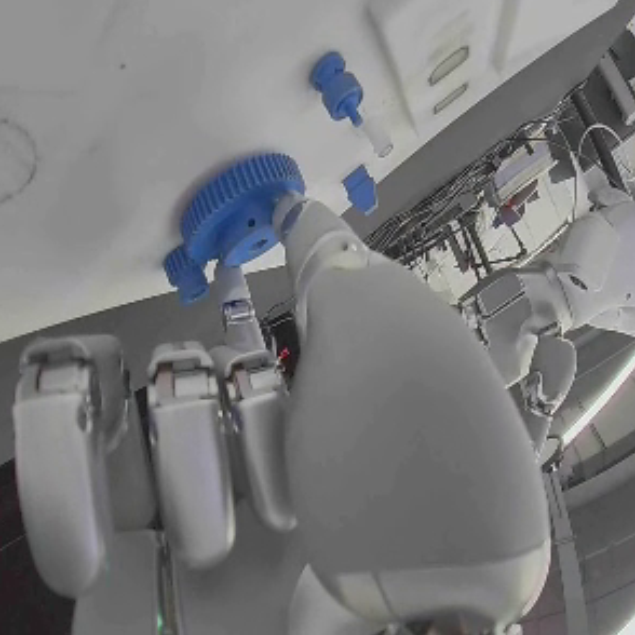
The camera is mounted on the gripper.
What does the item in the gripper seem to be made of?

It seems to be made of blue plastic.

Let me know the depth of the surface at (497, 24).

about 10.1 cm

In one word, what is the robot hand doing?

Grasping

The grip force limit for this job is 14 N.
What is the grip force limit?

14 N

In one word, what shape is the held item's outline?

Round

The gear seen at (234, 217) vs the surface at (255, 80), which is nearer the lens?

the surface at (255, 80)

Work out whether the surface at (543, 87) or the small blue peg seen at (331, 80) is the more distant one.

the surface at (543, 87)

